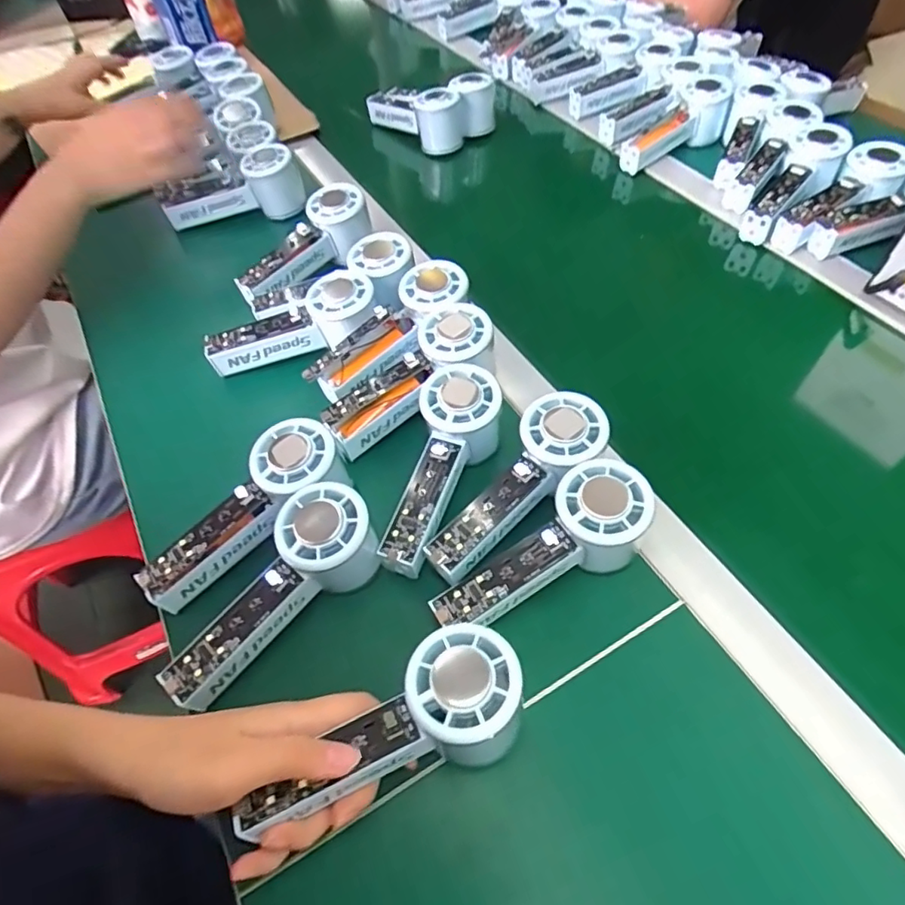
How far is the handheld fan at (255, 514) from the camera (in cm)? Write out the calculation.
Edges: (138, 583), (335, 438)
True size ≈ 16.2 cm
Apparent size = √((335 - 138)² + (583 - 438)²) = 245 px
Focal length ≈ 560 px
Distance from the camera = focal length × true size / apparent size = 560 × 16.2 / 245 = 37.0 cm
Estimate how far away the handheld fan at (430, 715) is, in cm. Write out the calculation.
Edges: (249, 842), (491, 629)
True size ≈ 16.6 cm
Apparent size = √((491 - 249)² + (842 - 629)²) = 322 px
Distance from the camera = focal length × true size / apparent size = 560 × 16.6 / 322 = 28.9 cm
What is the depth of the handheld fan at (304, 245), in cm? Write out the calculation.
Edges: (355, 184), (249, 303)
True size ≈ 15.4 cm
Apparent size = √((355 - 249)² + (303 - 184)²) = 159 px
Distance from the camera = focal length × true size / apparent size = 560 × 15.4 / 159 = 54.2 cm
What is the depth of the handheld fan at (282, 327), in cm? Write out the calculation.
Edges: (211, 367), (373, 286)
True size ≈ 15.5 cm
Apparent size = √((373 - 211)² + (367 - 286)²) = 181 px
Distance from the camera = focal length × true size / apparent size = 560 × 15.5 / 181 = 48.0 cm
